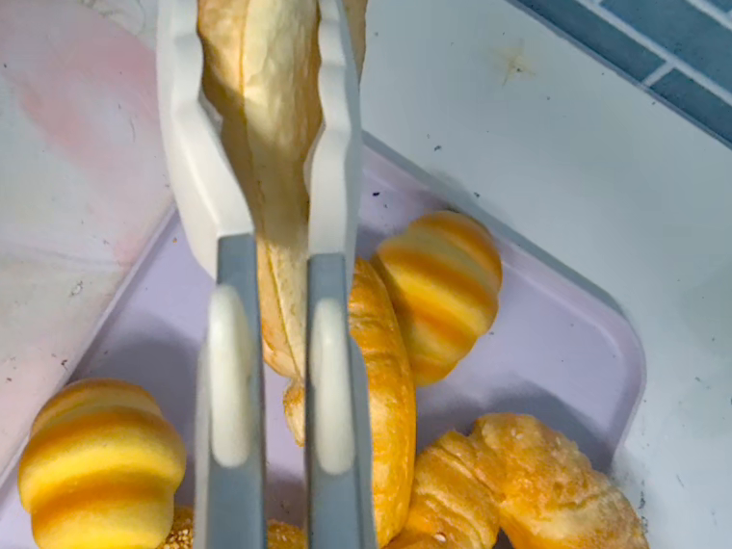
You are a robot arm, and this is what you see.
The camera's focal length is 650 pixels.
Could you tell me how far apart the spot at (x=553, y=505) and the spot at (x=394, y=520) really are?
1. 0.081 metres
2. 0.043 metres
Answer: 1
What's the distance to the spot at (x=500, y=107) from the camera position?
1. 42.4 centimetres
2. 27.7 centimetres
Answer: 1
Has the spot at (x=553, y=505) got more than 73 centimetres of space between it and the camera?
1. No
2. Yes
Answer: 1
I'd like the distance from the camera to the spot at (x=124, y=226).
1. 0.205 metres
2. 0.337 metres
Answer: 2
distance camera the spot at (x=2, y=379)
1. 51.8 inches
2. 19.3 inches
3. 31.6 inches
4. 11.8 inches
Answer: 4
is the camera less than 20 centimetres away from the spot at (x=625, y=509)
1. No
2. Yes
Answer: 1
